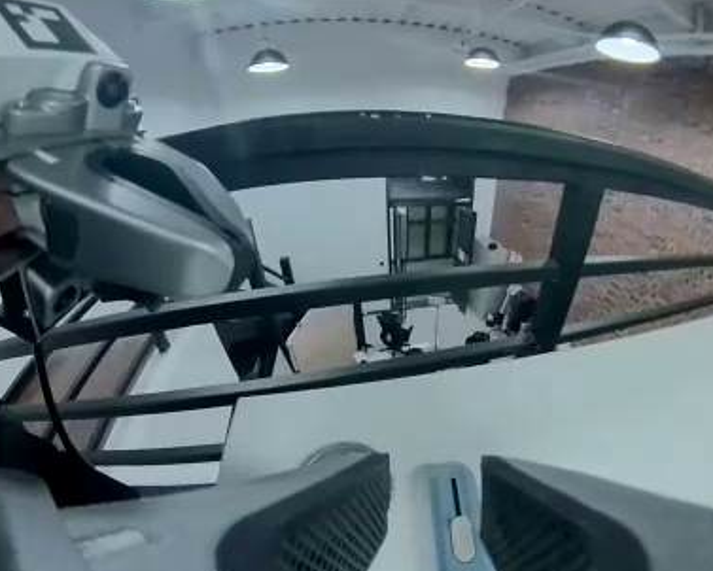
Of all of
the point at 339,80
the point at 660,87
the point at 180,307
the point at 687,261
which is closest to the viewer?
the point at 180,307

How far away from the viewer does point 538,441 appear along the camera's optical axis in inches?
6.86

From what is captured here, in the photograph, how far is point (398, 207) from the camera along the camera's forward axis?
5835 mm

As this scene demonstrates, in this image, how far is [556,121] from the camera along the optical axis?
3596 millimetres

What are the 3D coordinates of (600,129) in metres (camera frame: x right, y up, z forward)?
(3.157, 2.294, 2.796)

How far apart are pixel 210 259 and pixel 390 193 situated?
5945 millimetres

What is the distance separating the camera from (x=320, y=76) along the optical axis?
14.758ft

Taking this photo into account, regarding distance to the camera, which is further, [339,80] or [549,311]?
[339,80]

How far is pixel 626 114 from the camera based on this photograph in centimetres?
232.8

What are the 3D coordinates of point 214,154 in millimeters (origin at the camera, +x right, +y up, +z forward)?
(-155, 139, 296)

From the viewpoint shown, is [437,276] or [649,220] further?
[649,220]

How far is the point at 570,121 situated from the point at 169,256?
204.99 inches

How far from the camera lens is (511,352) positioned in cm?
52.3

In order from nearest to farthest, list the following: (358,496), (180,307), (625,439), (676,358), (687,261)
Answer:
(358,496) → (625,439) → (676,358) → (180,307) → (687,261)

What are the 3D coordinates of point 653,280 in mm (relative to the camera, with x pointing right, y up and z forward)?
(3531, 161, 2306)

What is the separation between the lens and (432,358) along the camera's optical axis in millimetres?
497

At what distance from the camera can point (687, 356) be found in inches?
7.68

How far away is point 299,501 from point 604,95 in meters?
4.90

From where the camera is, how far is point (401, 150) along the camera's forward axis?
320 millimetres

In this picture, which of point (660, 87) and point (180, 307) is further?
point (660, 87)

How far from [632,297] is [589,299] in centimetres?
81.6

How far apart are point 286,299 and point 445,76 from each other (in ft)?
19.45

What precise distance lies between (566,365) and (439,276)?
0.23 meters
